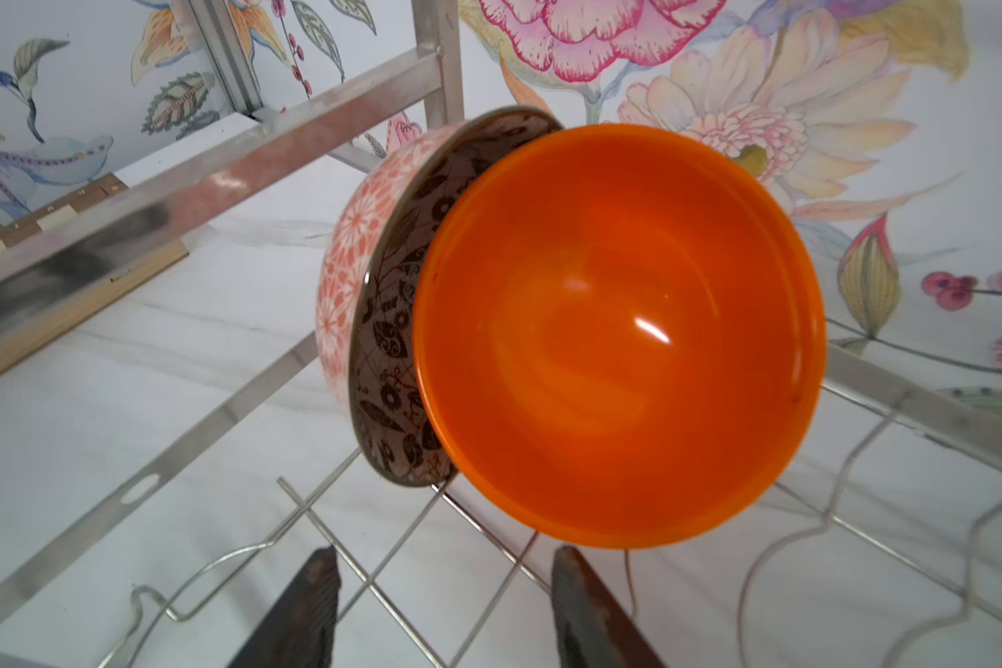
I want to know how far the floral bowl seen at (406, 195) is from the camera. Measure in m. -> 0.094
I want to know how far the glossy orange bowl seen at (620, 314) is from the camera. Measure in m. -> 0.143
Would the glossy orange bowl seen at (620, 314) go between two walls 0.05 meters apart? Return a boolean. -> false
